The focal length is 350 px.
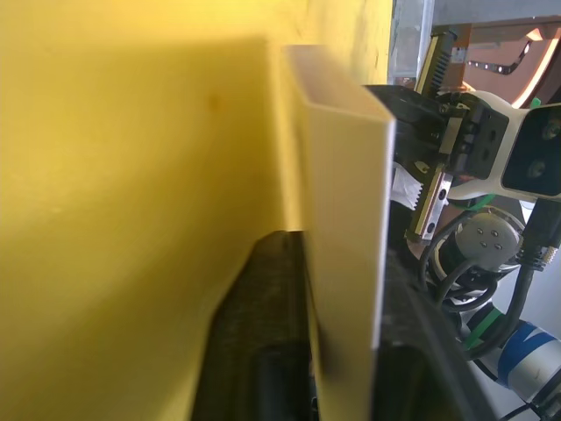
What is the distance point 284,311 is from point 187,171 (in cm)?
3.9

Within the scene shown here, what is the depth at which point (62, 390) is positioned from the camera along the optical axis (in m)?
0.058

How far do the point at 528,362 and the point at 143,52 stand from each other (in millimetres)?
385

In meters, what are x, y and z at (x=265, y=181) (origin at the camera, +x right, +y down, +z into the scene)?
(-0.005, -0.010, 0.110)

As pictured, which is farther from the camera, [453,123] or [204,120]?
[453,123]

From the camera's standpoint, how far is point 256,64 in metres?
0.099

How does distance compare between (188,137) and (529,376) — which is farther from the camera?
(529,376)

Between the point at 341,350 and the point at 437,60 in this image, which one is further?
the point at 437,60

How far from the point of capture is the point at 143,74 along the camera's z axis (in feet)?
0.214

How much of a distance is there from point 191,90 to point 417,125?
0.131m

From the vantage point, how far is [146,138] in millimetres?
68

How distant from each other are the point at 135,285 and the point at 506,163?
0.600 feet

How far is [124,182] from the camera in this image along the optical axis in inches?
2.56

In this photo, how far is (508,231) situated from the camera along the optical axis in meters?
0.258

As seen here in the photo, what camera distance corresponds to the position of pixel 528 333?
0.322m

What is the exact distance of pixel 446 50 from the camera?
199 millimetres

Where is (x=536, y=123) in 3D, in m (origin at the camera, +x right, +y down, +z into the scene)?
(0.123, -0.043, 0.165)

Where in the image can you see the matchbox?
(342, 220)
